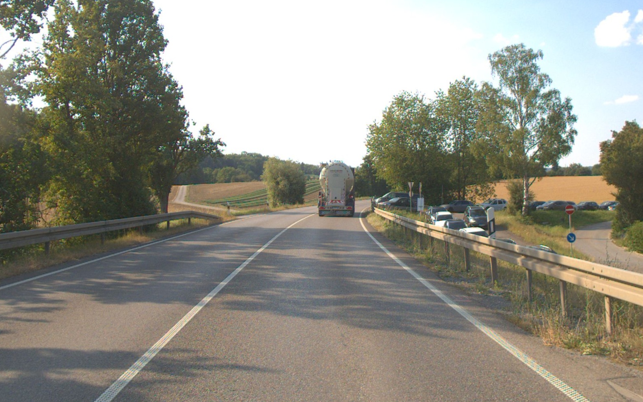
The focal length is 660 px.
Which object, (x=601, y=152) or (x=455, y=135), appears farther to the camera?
(x=455, y=135)

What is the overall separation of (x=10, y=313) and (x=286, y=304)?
361cm

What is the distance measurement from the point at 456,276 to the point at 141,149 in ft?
71.9

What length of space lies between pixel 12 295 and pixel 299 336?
5.23m

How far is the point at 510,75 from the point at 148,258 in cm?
5090

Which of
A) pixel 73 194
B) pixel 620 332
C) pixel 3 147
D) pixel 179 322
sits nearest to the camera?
pixel 620 332

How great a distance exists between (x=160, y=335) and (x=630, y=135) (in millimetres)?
63876

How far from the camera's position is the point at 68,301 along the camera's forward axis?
30.9 ft

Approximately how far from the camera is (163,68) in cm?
3258

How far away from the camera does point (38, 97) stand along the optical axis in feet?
85.5

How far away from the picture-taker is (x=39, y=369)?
580 centimetres

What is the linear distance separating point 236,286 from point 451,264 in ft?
18.4

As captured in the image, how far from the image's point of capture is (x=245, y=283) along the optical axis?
1121 cm

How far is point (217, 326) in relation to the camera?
763cm

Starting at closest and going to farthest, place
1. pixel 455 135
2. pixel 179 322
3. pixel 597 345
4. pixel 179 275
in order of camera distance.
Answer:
1. pixel 597 345
2. pixel 179 322
3. pixel 179 275
4. pixel 455 135

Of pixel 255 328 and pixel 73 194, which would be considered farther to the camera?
pixel 73 194

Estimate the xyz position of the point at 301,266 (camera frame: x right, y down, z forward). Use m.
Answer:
(-0.43, 1.34, 14.06)

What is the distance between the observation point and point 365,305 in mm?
9100

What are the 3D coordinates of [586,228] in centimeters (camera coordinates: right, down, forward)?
(2643, 257, 6601)

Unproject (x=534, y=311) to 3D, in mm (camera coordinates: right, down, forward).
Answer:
(2762, 1366, 8583)

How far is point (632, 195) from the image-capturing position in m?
55.7

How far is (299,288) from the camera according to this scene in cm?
1083

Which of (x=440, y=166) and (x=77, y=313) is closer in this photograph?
(x=77, y=313)
